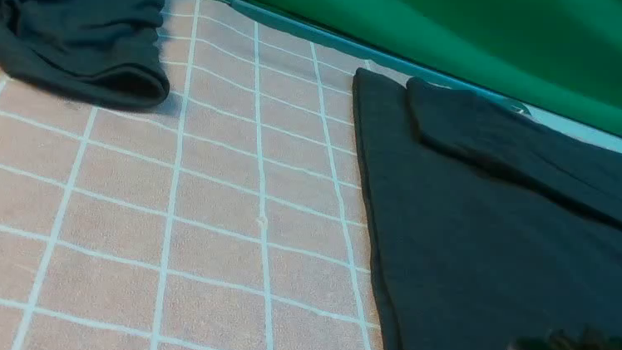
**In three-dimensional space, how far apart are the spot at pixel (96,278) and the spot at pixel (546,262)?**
27.9 centimetres

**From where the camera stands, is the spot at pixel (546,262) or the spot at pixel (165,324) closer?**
the spot at pixel (165,324)

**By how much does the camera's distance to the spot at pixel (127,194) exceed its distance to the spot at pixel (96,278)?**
5.2 centimetres

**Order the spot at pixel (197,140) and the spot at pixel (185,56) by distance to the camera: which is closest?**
the spot at pixel (197,140)

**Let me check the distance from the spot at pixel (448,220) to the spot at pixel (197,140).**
15.6 centimetres

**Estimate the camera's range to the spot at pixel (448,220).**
45.1 centimetres

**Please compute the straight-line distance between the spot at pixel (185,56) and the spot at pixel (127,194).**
16.7 centimetres

